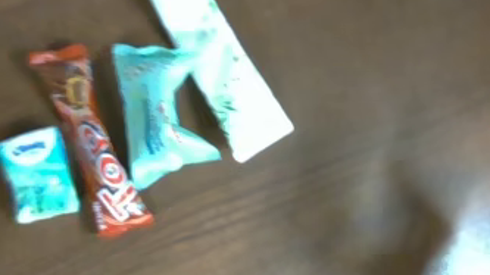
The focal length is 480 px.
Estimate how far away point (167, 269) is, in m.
0.44
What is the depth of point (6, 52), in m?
0.44
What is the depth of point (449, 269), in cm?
48.4
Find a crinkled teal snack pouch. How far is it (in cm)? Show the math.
Pixel: (153, 68)
Endpoints: (149, 48), (177, 169)
Apparent size = sqrt((177 - 149)^2 + (169 - 48)^2) = 124 px
Physical size: about 11.2 cm
Distance from the camera = focal length * physical size / apparent size = 480 * 11.2 / 124 = 43.4 cm
